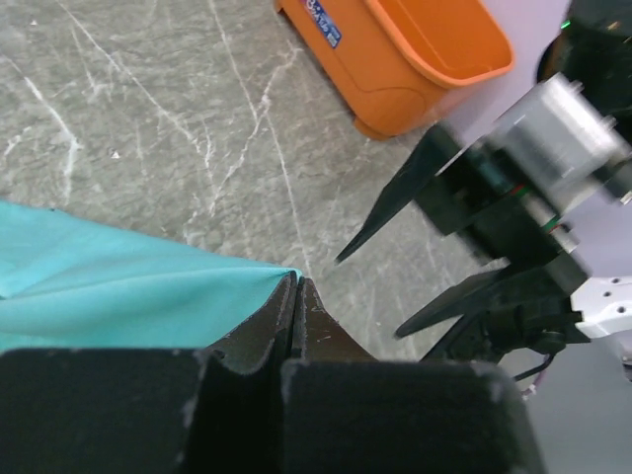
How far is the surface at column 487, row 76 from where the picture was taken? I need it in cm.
roughly 55.2 centimetres

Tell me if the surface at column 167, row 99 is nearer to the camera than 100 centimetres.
yes

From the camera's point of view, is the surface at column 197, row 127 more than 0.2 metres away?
yes

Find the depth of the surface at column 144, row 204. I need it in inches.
roughly 17.0 inches

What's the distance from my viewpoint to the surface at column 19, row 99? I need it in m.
roughly 0.415 metres

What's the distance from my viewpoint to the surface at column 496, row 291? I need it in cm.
roughly 23.4 centimetres

